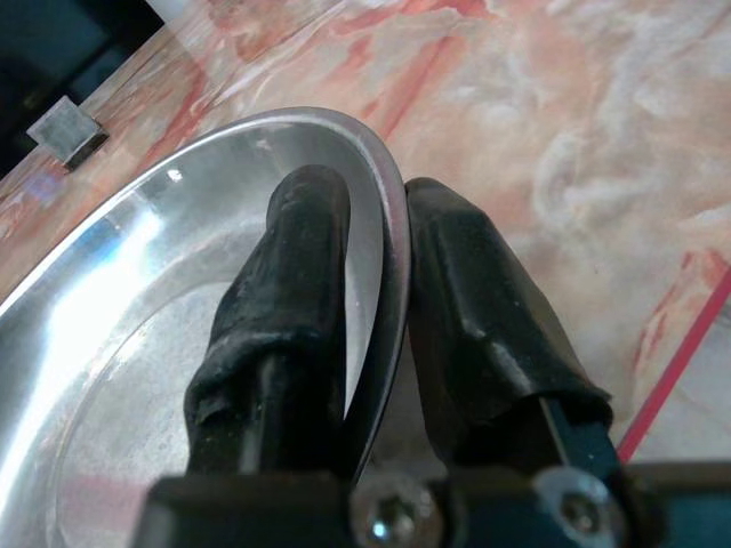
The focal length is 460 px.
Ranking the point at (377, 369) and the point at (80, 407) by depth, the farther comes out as the point at (80, 407).
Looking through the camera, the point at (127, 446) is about 15.5 centimeters away.
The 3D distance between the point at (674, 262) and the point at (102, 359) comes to 20.5 centimeters.
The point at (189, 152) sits 18.5 centimeters from the camera.
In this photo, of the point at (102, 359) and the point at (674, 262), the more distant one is the point at (102, 359).
